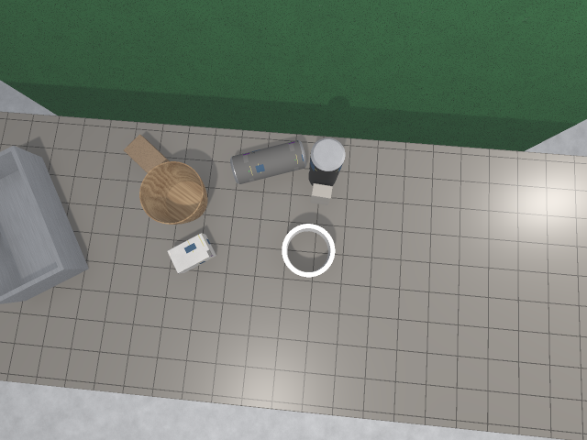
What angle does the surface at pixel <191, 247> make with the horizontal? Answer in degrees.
0
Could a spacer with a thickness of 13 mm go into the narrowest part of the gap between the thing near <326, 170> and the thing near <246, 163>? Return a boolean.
False
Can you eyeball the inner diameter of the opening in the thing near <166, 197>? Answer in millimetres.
104
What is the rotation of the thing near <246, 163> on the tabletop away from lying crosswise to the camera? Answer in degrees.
14
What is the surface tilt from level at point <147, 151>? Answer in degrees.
0
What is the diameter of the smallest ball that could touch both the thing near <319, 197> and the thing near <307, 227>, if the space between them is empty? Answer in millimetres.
46
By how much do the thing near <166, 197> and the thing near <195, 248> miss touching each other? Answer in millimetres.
27
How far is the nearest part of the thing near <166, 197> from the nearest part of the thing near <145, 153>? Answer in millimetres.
30
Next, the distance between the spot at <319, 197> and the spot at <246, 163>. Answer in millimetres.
144
